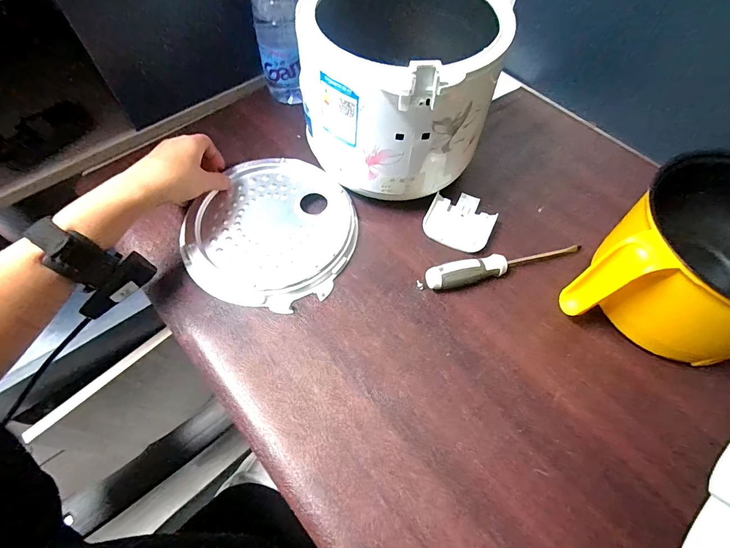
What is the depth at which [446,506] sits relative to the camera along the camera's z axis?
1.048 feet

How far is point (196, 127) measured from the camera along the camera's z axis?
0.546 m

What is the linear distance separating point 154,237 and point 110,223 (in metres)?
0.105

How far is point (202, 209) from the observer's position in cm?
45.3

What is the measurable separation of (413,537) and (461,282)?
0.775 feet

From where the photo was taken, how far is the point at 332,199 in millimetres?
466

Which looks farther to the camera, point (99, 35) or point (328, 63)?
point (99, 35)

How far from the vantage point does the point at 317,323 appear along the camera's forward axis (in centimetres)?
40.1

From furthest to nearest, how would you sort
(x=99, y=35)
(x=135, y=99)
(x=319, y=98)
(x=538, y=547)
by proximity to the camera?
(x=135, y=99) → (x=99, y=35) → (x=319, y=98) → (x=538, y=547)

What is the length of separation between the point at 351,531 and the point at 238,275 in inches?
10.34

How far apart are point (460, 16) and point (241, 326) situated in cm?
41.5

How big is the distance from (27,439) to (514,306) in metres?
0.625

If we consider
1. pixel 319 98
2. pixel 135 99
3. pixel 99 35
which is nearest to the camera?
pixel 319 98

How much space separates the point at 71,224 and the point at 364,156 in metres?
0.273

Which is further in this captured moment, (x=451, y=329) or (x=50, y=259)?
(x=451, y=329)

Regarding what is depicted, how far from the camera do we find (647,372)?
1.244ft

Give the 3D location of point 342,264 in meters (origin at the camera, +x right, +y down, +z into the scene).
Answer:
(-0.025, -0.010, 0.429)

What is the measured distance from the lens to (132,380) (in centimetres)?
59.0

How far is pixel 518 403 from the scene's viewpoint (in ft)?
1.196

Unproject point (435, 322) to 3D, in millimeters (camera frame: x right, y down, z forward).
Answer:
(74, 50, 403)

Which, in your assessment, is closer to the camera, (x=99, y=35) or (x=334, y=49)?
(x=334, y=49)

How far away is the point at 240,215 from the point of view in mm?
453

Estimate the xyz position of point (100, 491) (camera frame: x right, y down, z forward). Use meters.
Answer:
(-0.287, 0.236, 0.418)
